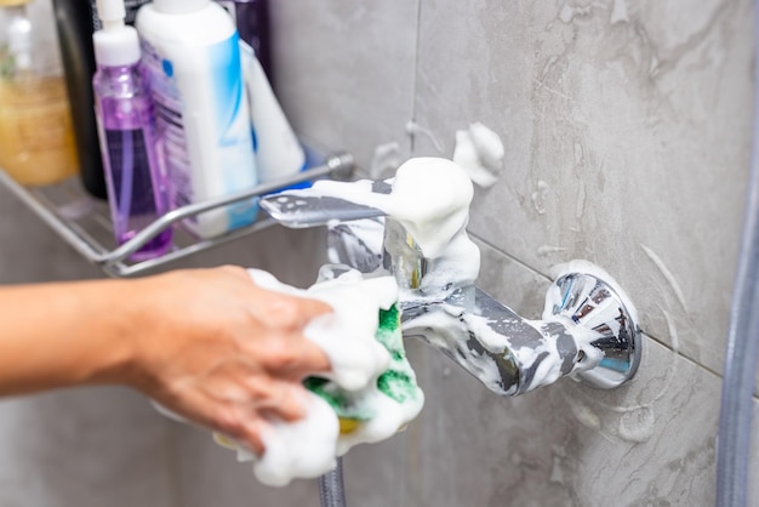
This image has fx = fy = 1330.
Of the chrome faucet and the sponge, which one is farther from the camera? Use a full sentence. Between the sponge and the chrome faucet, the greater distance from the camera belongs to the chrome faucet.
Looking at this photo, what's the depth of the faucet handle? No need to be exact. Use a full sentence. The range from the camera to the faucet handle is 65 cm.
